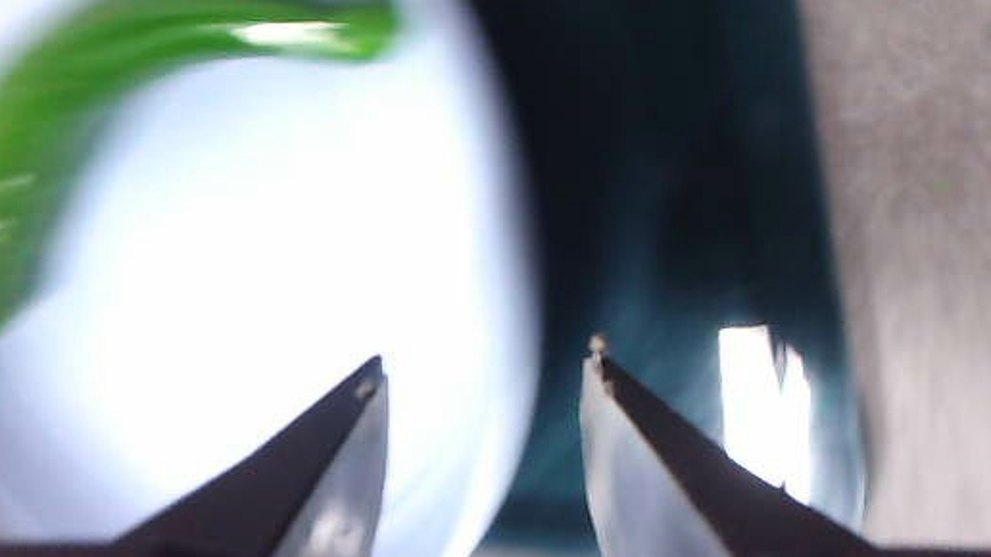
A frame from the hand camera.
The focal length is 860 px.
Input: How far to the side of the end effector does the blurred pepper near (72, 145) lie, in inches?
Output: left: 3.5
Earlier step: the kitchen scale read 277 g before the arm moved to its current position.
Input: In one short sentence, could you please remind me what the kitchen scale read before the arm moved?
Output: The kitchen scale read 277 g.
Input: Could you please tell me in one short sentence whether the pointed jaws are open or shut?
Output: The jaws are open, with their tips apart.
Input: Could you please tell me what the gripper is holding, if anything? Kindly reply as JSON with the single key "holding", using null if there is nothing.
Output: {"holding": null}
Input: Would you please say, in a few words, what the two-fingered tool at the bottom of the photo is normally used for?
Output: Grasping and picking up objects
